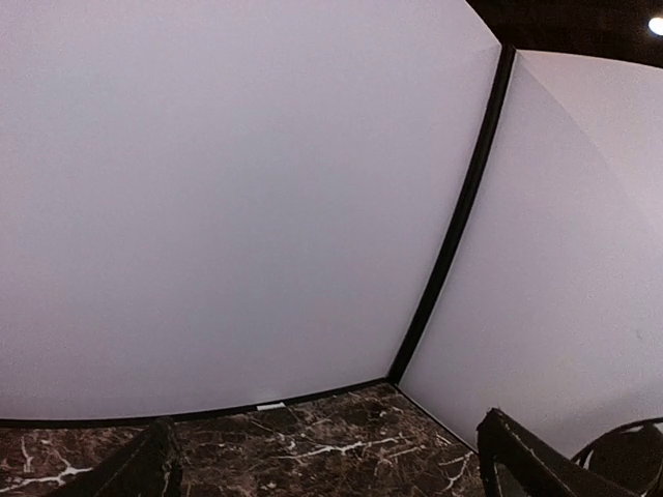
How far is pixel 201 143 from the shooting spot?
1.462 ft

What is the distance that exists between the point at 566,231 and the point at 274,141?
0.618 meters

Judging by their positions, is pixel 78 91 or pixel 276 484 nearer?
pixel 78 91

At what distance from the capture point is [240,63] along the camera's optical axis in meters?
0.432

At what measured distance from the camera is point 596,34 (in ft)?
5.419

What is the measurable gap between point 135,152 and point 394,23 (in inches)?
19.13

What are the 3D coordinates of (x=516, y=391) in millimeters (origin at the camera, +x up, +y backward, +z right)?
(-323, -683, 440)

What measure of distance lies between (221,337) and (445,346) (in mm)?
570

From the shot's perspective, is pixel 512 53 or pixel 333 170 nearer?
pixel 333 170

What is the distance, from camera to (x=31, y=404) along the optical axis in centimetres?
39.5

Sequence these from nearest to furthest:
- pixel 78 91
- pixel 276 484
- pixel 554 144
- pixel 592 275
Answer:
pixel 78 91 < pixel 276 484 < pixel 592 275 < pixel 554 144

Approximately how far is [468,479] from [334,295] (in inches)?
18.85

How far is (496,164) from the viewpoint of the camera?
0.782m

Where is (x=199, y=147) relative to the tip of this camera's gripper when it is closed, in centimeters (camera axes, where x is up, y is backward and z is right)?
(19.2, -35.4, -16.9)

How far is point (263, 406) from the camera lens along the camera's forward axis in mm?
675

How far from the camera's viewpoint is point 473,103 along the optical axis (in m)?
0.746

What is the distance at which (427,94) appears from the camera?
65.2cm

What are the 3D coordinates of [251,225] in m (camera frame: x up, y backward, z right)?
(0.038, -0.538, -0.110)

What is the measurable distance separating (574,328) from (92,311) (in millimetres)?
873

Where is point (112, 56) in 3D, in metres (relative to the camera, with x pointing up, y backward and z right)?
(0.233, -0.333, -0.254)

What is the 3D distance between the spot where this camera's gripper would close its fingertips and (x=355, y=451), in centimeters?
60.7

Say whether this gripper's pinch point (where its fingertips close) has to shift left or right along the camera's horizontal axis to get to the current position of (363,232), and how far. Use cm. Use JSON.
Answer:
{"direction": "right", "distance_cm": 7.5}

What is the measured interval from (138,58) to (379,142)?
432mm

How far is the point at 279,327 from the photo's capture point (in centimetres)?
64.5

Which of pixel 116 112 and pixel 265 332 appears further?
pixel 265 332

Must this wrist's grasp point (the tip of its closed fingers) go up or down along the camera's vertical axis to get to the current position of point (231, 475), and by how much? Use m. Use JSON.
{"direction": "down", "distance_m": 0.298}

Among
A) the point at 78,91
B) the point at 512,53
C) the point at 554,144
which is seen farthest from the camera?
the point at 512,53
